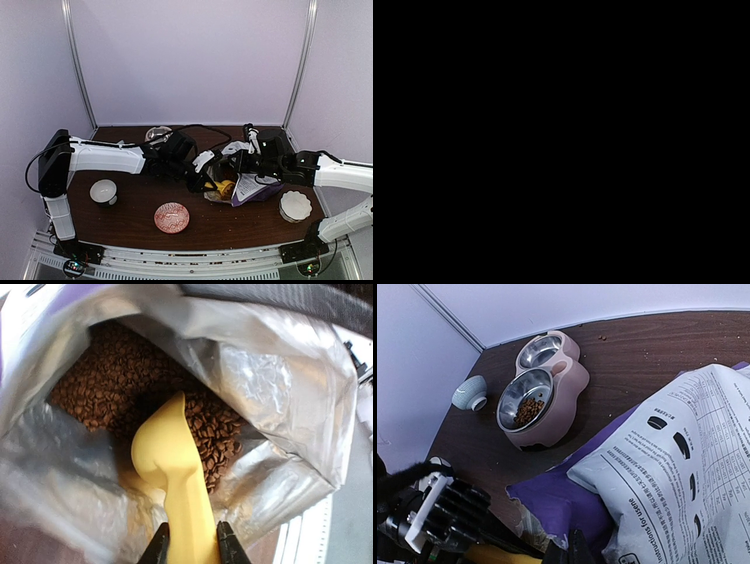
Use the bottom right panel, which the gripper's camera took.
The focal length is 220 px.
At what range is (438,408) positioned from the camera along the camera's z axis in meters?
0.700

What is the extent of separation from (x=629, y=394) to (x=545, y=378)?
0.528 ft

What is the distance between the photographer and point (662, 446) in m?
0.128

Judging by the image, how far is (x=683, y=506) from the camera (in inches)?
4.67

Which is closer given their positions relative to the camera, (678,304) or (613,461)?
(613,461)

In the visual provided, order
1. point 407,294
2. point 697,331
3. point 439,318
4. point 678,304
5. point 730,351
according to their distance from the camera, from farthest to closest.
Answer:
point 439,318 → point 407,294 → point 678,304 → point 697,331 → point 730,351

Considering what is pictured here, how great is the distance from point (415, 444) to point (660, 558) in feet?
2.534

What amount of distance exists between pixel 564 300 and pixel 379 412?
66.5 centimetres

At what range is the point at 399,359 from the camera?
1.827 feet

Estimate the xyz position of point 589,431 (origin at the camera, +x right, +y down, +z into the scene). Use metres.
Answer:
(0.044, 0.013, 0.367)

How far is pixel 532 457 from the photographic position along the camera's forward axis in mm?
399

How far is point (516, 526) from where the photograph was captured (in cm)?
33.6

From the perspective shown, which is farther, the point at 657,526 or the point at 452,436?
the point at 452,436

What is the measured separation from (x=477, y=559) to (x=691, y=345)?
1.519 feet

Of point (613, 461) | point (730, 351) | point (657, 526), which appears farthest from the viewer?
point (730, 351)

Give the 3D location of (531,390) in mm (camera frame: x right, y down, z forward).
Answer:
(-67, -70, 445)

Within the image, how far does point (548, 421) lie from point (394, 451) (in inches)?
22.62

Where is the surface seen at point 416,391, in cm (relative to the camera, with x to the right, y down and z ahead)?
(-51.3, -11.3, 61.8)

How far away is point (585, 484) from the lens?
11.7 cm

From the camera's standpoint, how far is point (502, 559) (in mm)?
149

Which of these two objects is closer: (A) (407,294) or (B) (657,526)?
(B) (657,526)

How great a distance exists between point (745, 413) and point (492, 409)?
53.2 cm

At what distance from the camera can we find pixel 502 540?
15.1cm
